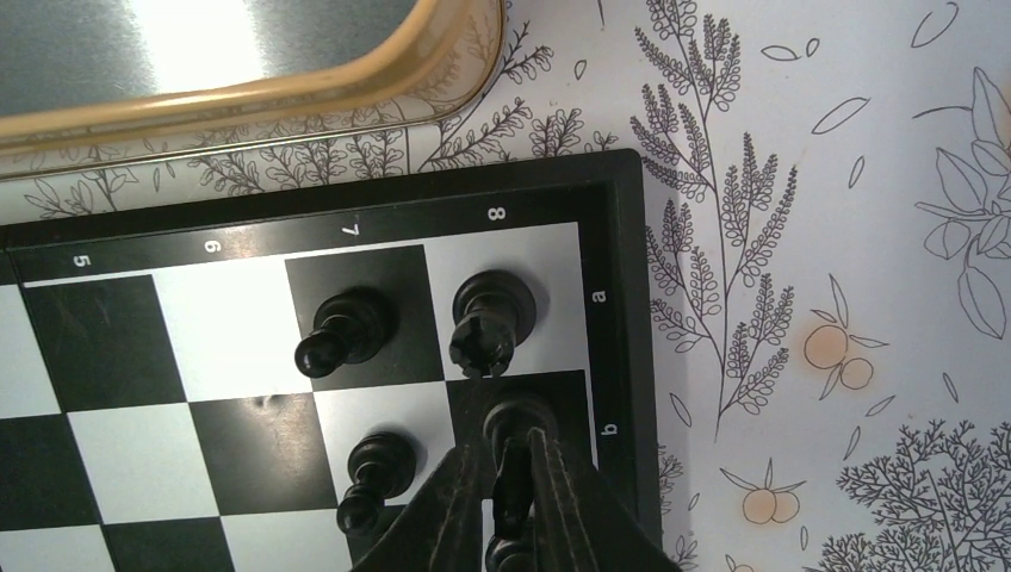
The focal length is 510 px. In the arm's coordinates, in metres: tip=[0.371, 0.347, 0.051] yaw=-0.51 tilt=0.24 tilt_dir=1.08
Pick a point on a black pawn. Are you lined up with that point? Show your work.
Black pawn: at (380, 459)
Spot straight below the gripper: (519, 427)
Gap right in the picture ≈ -0.031 m
Gap up in the picture ≈ -0.007 m
Picture right, in the arm's axes = (cos(yaw), sin(yaw)) = (cos(-0.51), sin(-0.51)) = (0.873, -0.488)
Picture up, in the arm's axes = (-sin(yaw), cos(yaw)) = (0.488, 0.873)
Move = gap right · picture right + gap up · picture up = -0.031 · (0.873, -0.488) + (-0.007) · (0.488, 0.873) = (-0.030, 0.009) m
Target = tip + move = (0.371, 0.347) + (-0.030, 0.009) = (0.341, 0.356) m
Length of the move = √((-0.030)² + 0.009²) = 0.031 m
Lined up (within 0.02 m)? 0.031 ≥ 0.02, so no
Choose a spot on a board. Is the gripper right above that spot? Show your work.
Board: at (177, 443)
Spot straight below the gripper: (519, 427)
Gap right in the picture ≈ -0.084 m
Gap up in the picture ≈ -0.008 m
Picture right, in the arm's axes = (cos(yaw), sin(yaw)) = (cos(-0.51), sin(-0.51)) = (0.873, -0.488)
Picture up, in the arm's axes = (-sin(yaw), cos(yaw)) = (0.488, 0.873)
Move = gap right · picture right + gap up · picture up = -0.084 · (0.873, -0.488) + (-0.008) · (0.488, 0.873) = (-0.077, 0.034) m
Target = tip + move = (0.371, 0.347) + (-0.077, 0.034) = (0.294, 0.381) m
Length of the move = √((-0.077)² + 0.034²) = 0.084 m
Lined up (within 0.02 m)? 0.084 ≥ 0.02, so no
